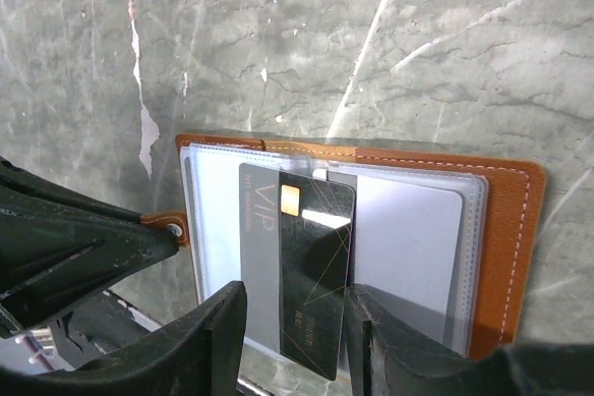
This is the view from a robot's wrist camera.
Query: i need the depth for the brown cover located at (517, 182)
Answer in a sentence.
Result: That's 112 millimetres.
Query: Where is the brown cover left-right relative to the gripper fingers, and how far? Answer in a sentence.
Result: I'd say 61 millimetres right.
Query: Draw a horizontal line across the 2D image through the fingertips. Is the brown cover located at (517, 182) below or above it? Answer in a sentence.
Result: The brown cover located at (517, 182) appears above the fingertips in the 2D image.
